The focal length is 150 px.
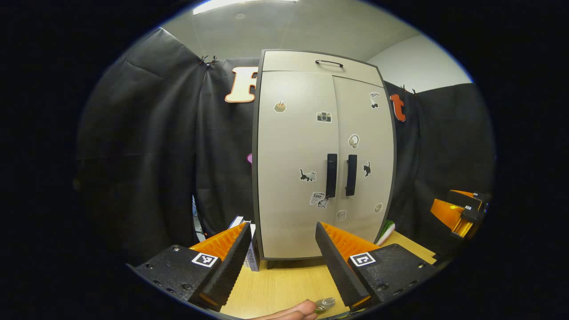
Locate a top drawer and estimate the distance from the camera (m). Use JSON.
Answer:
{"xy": [320, 62], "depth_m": 0.416}

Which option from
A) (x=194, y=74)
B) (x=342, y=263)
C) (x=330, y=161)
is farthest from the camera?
(x=194, y=74)

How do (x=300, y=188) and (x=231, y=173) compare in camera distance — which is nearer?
(x=300, y=188)

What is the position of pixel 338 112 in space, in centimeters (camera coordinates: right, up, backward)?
(18.4, 19.0, -42.9)

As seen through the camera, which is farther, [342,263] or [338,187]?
[338,187]

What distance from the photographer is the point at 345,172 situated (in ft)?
1.448

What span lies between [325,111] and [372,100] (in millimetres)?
223

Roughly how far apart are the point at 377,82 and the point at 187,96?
967mm

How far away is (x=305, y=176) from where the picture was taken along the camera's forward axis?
0.443 metres

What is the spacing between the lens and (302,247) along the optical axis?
0.472 meters

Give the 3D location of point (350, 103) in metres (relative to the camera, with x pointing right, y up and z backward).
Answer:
(0.238, 0.238, -0.426)

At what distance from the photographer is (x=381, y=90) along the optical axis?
0.413 m

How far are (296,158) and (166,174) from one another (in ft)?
1.969

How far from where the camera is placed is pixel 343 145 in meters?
0.438

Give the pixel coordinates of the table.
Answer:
(284,284)

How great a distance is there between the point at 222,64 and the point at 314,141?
949 mm

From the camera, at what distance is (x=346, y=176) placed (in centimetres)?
44.3

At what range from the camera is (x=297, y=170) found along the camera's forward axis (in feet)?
1.448

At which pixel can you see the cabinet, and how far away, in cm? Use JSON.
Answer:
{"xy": [324, 151], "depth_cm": 43.8}

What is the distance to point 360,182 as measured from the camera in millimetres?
445
